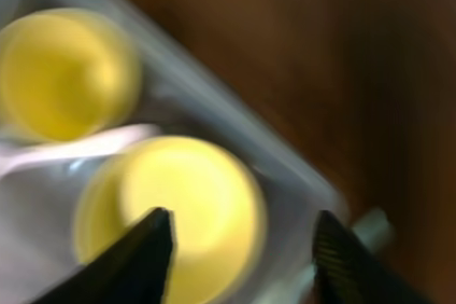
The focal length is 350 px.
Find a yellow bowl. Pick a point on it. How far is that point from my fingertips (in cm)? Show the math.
Where the fingertips would meet: at (238, 238), depth: about 9.5 cm
Yellow bowl: at (179, 175), depth: about 26.8 cm
Forward = object depth - fingertip depth = 26.8 - 9.5 = 17.3 cm
Right of the fingertips: about -4.6 cm
Down from the fingertips: about 1.5 cm
Straight-line distance = sqrt(forward^2 + right^2 + down^2) = sqrt(17.3^2 + (-4.6)^2 + 1.5^2) = 18.0 cm
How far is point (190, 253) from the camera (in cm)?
25.8
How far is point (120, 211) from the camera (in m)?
0.268
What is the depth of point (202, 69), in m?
0.310
